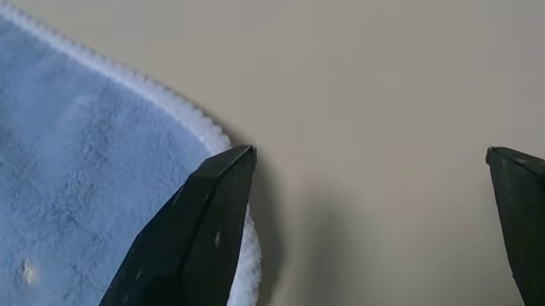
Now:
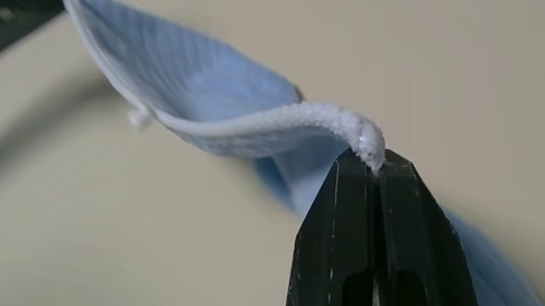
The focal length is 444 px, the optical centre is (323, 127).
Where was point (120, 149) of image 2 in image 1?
out of view
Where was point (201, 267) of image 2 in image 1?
out of view
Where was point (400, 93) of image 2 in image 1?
out of view
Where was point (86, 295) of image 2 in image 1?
out of view
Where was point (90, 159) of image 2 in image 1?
out of view
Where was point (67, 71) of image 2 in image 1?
out of view
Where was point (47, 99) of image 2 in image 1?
out of view
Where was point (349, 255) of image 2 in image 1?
on the gripper
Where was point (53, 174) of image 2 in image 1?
out of view
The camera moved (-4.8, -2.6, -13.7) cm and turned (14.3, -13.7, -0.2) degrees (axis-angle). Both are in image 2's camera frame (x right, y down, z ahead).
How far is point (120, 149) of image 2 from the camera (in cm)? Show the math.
In image 1: out of view, so can't triangulate
Depth ≈ 46.3 cm
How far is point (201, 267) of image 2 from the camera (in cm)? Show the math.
In image 1: out of view, so can't triangulate
Depth ≈ 33.1 cm
